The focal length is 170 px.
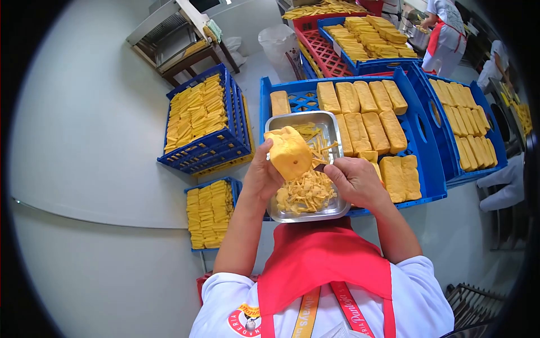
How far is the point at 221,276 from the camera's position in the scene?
11.54 inches

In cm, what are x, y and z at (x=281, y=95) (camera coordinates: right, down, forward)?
(2.4, -27.3, 56.2)

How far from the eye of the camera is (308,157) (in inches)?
11.89

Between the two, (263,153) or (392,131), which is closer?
(263,153)

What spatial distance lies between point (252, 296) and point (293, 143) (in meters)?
0.278

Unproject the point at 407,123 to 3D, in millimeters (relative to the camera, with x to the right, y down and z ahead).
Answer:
(494, -187, 480)

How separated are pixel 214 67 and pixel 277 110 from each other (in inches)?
43.91

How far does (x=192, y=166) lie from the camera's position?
4.523 ft

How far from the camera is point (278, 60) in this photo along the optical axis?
1.235m

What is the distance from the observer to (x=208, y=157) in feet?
4.366

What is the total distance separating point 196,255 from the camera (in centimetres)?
126.2

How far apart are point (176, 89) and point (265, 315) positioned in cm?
177.1

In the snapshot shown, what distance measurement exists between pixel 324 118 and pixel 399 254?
42.2 cm

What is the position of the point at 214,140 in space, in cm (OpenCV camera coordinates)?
(-40.3, -22.6, 110.7)

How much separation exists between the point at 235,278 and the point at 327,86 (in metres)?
0.626

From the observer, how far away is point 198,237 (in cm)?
124.0

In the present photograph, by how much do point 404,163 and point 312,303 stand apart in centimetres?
45.4

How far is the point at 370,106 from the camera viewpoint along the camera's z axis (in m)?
0.477

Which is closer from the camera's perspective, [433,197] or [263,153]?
[263,153]

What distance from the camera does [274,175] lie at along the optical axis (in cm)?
37.4
